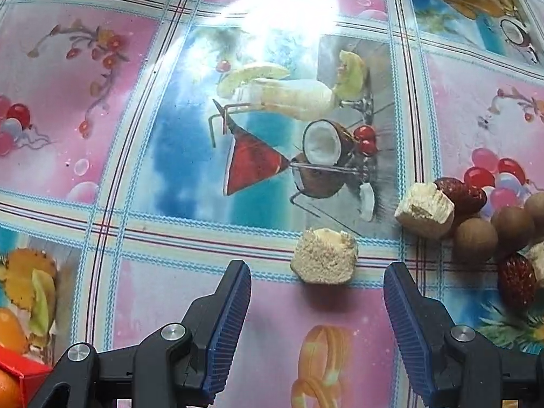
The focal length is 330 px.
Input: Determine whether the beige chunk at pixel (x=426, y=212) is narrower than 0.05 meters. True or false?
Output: true
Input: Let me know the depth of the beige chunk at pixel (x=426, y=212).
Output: 0.131 meters
